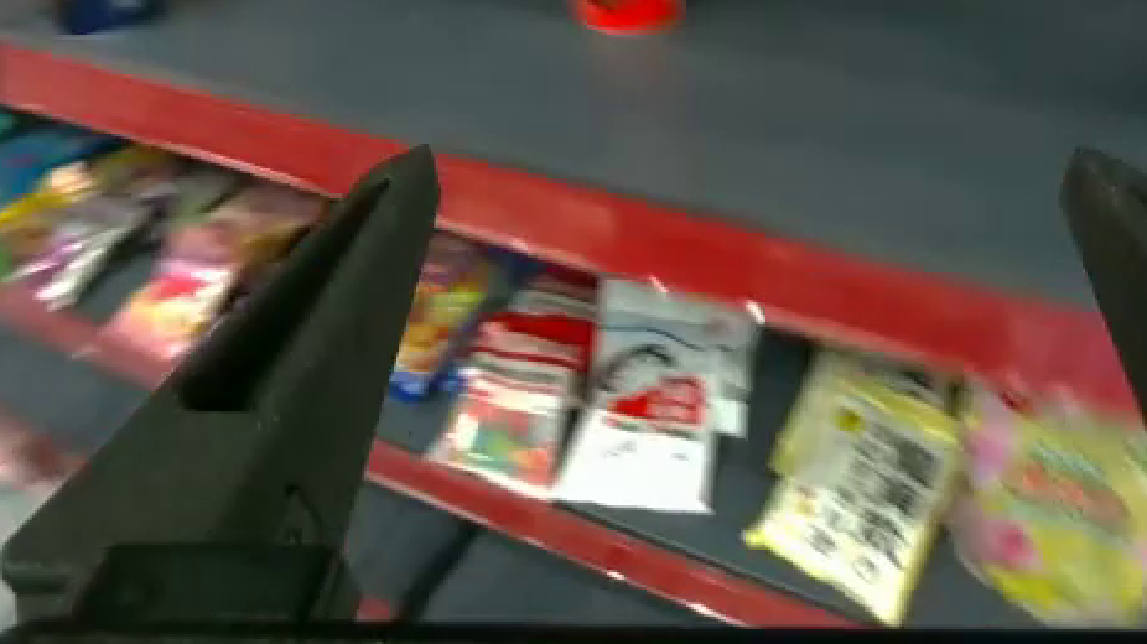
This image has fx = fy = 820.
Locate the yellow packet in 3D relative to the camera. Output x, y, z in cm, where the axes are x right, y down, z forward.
(13.7, 26.6, 67.7)
